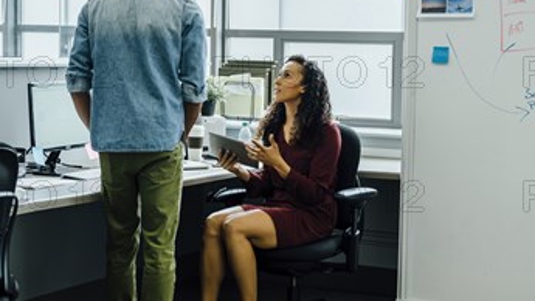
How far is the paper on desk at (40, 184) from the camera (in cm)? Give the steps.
Opposite edges: (17, 184), (63, 181)
Real size: about 15.3 cm
Size in the image = sqrt((63 - 17)^2 + (184 - 181)^2) = 46 px
Focal length: about 970 px
Distance = focal length * real size / size in the image = 970 * 15.3 / 46 = 322.6 cm
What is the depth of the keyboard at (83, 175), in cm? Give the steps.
Opposite edges: (62, 176), (100, 174)
Real size: about 13.4 cm
Size in the image = sqrt((100 - 62)^2 + (176 - 174)^2) = 38 px
Distance = focal length * real size / size in the image = 970 * 13.4 / 38 = 342.1 cm
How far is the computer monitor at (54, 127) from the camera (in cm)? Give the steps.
Opposite edges: (58, 81), (57, 174)
Real size: about 33.7 cm
Size in the image = sqrt((58 - 57)^2 + (174 - 81)^2) = 93 px
Distance = focal length * real size / size in the image = 970 * 33.7 / 93 = 351.5 cm
